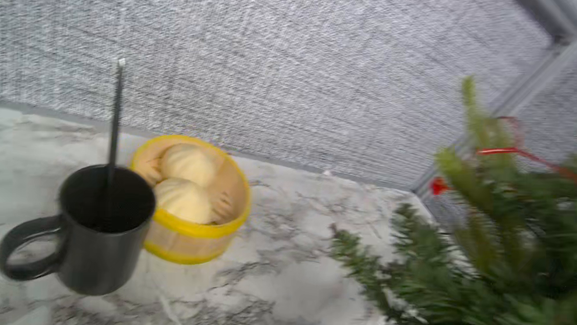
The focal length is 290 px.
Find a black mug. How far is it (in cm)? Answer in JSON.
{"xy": [107, 259], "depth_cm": 25.6}
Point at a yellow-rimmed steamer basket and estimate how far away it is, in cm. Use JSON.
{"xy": [180, 240], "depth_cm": 33.3}
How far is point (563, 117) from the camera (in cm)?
65.6
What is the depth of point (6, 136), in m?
0.368
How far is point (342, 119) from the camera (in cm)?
65.3
